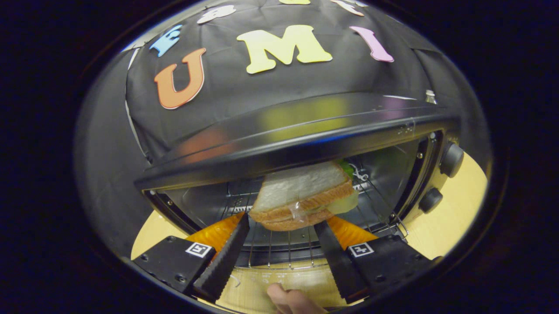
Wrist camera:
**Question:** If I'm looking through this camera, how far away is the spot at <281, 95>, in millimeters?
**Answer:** 441 millimeters.

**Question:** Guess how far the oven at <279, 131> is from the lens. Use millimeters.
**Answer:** 75 millimeters.

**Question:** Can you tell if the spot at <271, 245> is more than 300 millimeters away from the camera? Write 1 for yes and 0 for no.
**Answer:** 0

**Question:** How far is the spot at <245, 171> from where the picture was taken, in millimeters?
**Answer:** 65 millimeters.

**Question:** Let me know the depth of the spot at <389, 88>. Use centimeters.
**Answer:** 42.0 centimeters.

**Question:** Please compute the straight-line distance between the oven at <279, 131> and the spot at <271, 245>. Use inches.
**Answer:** 6.9 inches.

